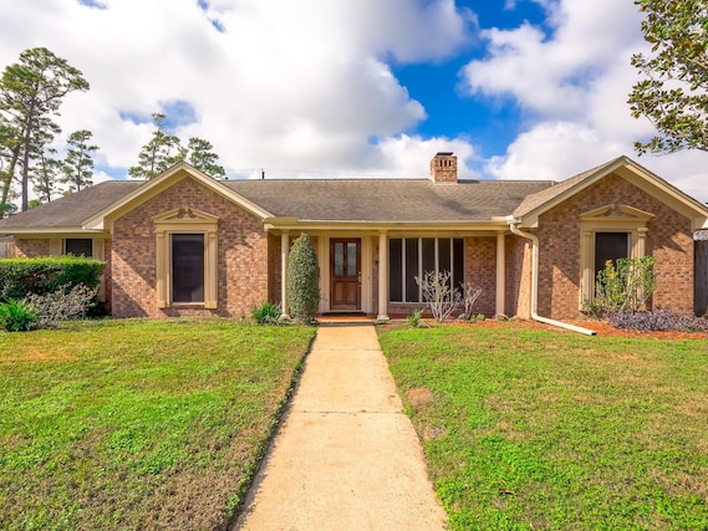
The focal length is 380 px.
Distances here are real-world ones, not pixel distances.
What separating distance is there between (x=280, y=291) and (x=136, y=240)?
165 inches

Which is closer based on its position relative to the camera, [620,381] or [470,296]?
[620,381]

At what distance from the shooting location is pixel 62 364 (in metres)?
5.95

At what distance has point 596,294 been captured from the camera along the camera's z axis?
1000 cm

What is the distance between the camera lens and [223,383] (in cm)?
522

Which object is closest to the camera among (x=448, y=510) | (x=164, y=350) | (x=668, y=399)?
(x=448, y=510)

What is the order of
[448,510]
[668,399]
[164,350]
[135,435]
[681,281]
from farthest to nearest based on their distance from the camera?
[681,281] → [164,350] → [668,399] → [135,435] → [448,510]

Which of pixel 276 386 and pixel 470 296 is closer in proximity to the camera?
pixel 276 386

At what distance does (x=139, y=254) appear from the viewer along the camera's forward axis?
10.4 metres

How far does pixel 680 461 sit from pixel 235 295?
9.43m

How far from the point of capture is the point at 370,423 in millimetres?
4314

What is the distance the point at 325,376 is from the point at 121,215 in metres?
8.04

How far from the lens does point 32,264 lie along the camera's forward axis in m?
9.88

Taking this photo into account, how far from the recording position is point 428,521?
2731mm

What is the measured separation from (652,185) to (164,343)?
12.2 m

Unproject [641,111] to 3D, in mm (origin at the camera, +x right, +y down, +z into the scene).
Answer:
(4470, -2400, 5939)

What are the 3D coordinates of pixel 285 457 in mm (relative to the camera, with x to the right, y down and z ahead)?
(-646, 1810, 3581)

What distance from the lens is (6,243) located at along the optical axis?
1275 centimetres

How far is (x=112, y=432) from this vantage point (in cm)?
379

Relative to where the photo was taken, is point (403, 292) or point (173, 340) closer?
point (173, 340)

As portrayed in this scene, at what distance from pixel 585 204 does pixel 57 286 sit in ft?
46.3

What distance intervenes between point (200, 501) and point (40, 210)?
47.3 feet

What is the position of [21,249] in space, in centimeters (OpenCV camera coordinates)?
(-1069, -52, 1212)
